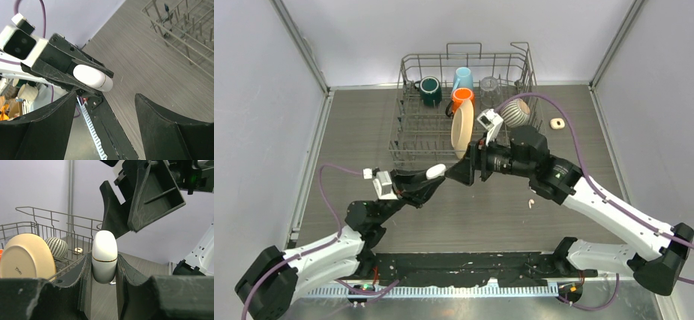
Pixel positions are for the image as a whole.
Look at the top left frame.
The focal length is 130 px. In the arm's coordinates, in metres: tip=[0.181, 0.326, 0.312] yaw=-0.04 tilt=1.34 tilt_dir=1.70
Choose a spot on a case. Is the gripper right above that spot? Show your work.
Case: pixel (92, 77)
Spot straight below the gripper: (164, 120)
Error right in the image ≈ -0.011 m
Error up in the image ≈ 0.022 m
Image right, in the arm's axes = (cos(yaw), sin(yaw)) = (cos(-0.04), sin(-0.04)) = (0.999, -0.040)
Image up, in the arm's axes = (-sin(yaw), cos(yaw)) = (0.040, 0.999)
Move = error right * image right + error up * image up = -0.011 * (0.999, -0.040) + 0.022 * (0.040, 0.999) = (-0.010, 0.022) m
Target = tip + move = (0.181, 0.326) + (-0.010, 0.022) = (0.171, 0.348) m
Length of the move = sqrt((-0.010)^2 + 0.022^2) = 0.024 m
Lined up (within 0.02 m)? 0.024 >= 0.02, so no
